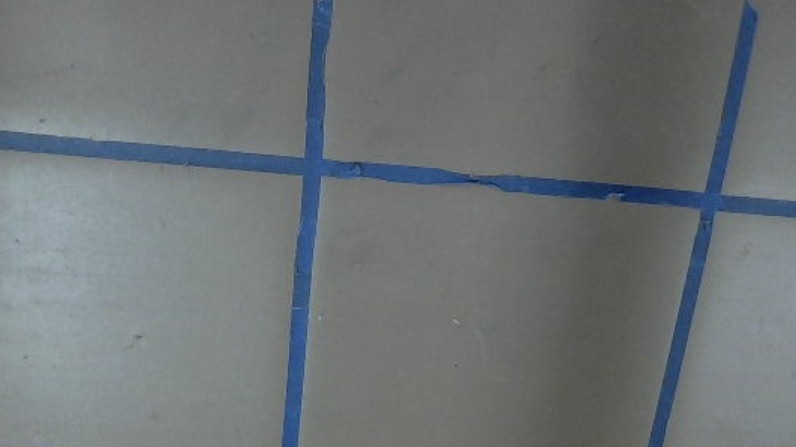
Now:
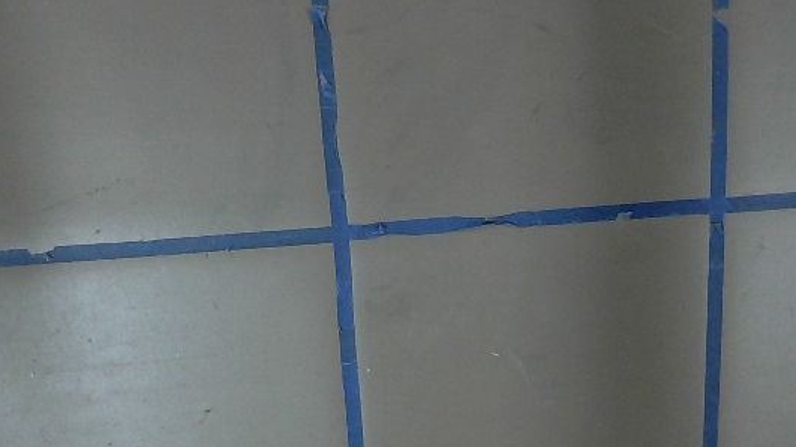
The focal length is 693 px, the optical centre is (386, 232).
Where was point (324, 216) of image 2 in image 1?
[298, 145]
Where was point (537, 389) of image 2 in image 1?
[493, 363]
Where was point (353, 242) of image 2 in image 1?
[324, 178]
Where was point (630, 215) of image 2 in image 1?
[621, 197]
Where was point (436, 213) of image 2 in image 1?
[420, 162]
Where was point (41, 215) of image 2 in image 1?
out of view
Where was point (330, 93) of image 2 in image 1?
[326, 10]
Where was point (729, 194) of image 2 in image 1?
[724, 191]
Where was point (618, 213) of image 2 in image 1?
[608, 193]
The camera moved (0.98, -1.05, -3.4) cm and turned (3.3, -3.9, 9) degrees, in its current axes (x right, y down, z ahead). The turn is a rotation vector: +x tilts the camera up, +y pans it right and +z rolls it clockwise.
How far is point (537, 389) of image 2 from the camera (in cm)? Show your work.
Same point in image 1: (493, 363)
Lens distortion: small
With the camera's turn undone = (493, 363) rotated by (-3.3, 3.9, -9) degrees = (566, 384)
Parallax in x = 566 − 537 = 29 px
Pixels from centre = 566 − 386 = 180 px
Depth = (focal length × move right − pixels from centre × move ahead) ÷ parallax = (693 × 0.98 − 180 × (-3.4)) ÷ 29 = (679.14 − (-612)) ÷ 29 = 1291.14 ÷ 29 = 44.5 cm
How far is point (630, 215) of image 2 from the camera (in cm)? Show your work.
Same point in image 1: (621, 197)
Lens distortion: small
With the camera's turn undone = (621, 197) rotated by (-3.3, 3.9, -9) degrees = (668, 196)
Parallax in x = 668 − 630 = 38 px
Pixels from centre = 668 − 386 = 282 px
Depth = (focal length × move right − pixels from centre × move ahead) ÷ parallax = (693 × 0.98 − 282 × (-3.4)) ÷ 38 = (679.14 − (-958.8)) ÷ 38 = 1637.94 ÷ 38 = 43.1 cm
